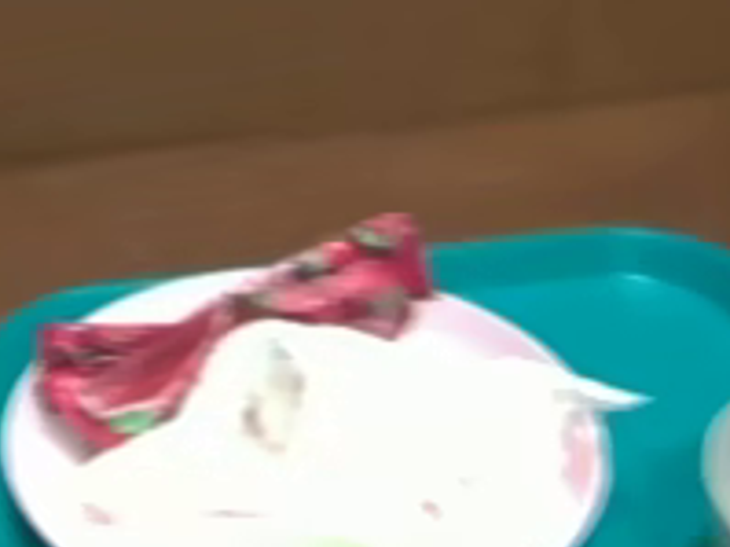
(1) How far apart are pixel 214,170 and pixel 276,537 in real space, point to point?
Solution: My estimate is 377 mm.
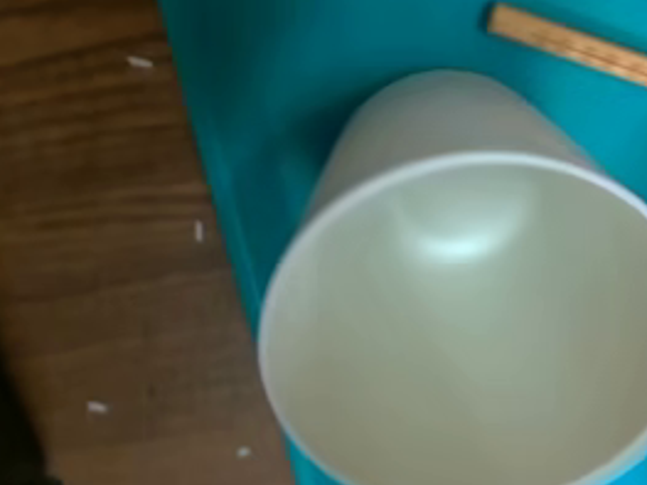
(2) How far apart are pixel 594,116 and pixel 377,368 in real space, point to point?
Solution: My estimate is 91 mm.
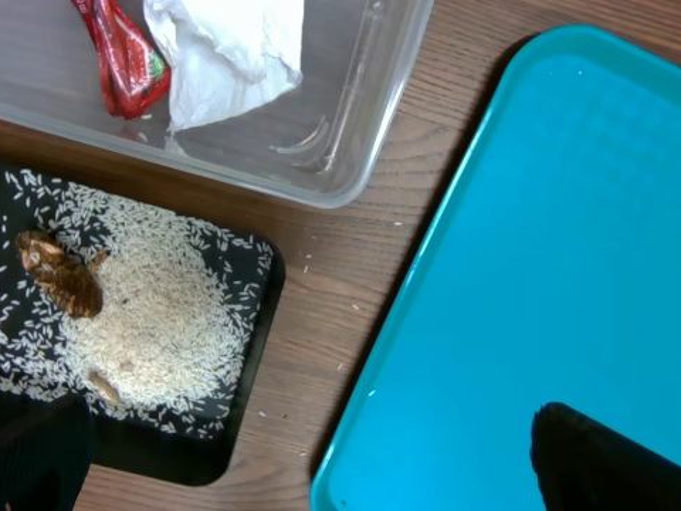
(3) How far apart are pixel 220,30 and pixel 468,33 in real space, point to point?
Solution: My estimate is 162 mm.
